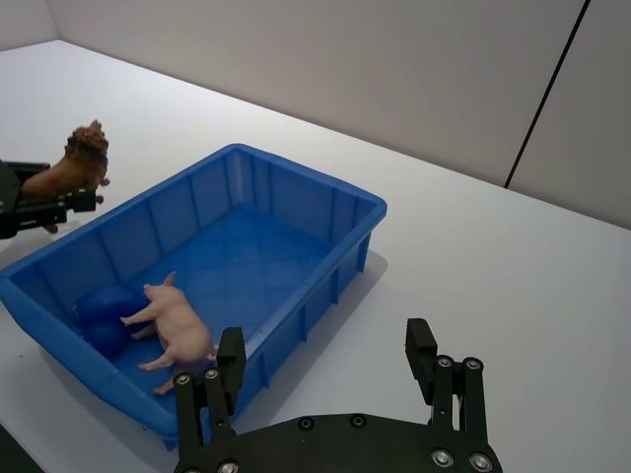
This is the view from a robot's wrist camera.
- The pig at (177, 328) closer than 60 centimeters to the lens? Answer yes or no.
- Yes.
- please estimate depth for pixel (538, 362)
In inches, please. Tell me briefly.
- The distance between the lens and pixel (538, 362) is 11.9 inches.
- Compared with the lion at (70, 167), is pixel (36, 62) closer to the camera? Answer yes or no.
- No.
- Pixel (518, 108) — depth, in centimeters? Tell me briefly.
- Pixel (518, 108) lies at roughly 44.3 centimeters from the camera.
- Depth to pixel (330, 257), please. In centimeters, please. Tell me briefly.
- Pixel (330, 257) sits 28.0 centimeters from the camera.
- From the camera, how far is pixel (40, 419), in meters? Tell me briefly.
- The distance between the lens and pixel (40, 419) is 0.258 meters.
